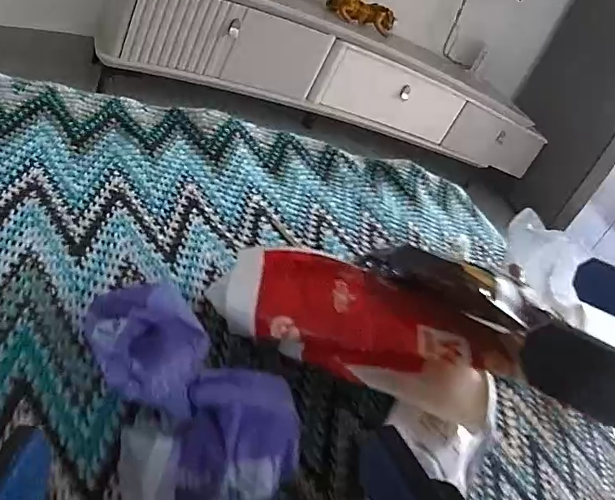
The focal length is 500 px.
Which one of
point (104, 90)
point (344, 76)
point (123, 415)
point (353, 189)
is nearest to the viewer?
point (123, 415)

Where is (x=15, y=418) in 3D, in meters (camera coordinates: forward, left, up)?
(0.136, 0.094, -0.055)

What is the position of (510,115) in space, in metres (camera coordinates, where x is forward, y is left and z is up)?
(1.872, -0.843, 0.548)

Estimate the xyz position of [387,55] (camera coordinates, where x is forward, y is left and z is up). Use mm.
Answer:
(1488, -270, 610)

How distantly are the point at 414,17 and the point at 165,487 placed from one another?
194.2 cm

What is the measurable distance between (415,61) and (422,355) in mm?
1565

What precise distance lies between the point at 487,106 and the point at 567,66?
24.36 inches

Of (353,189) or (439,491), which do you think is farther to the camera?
(353,189)

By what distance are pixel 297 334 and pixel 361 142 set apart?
5.463 feet

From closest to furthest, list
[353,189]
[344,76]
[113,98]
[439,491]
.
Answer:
[439,491] < [113,98] < [353,189] < [344,76]

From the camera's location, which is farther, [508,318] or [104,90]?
[104,90]

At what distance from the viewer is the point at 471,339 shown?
0.175 metres

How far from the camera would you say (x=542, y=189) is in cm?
206.4

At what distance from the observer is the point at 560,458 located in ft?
0.857

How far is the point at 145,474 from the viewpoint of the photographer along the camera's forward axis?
121 millimetres

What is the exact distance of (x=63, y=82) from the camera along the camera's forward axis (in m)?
1.191

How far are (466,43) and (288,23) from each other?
3.212 ft

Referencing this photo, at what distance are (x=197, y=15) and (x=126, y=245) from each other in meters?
1.152

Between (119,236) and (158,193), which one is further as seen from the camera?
(158,193)

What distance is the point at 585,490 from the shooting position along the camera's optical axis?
251 millimetres

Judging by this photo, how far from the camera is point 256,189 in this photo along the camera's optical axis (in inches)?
12.04

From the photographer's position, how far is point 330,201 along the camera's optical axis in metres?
0.339

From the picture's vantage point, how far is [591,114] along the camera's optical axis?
1.857m
